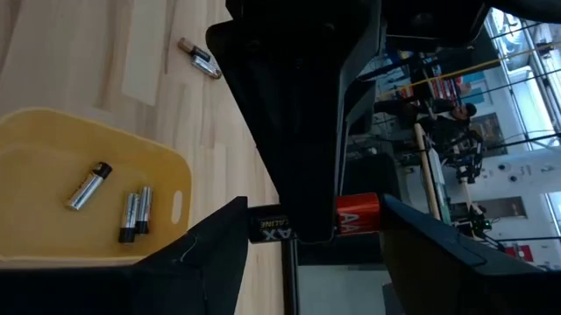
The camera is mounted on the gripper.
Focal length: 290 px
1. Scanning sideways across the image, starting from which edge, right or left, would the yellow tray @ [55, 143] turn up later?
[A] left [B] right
B
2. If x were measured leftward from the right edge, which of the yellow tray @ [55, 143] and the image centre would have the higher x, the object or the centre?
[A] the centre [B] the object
B
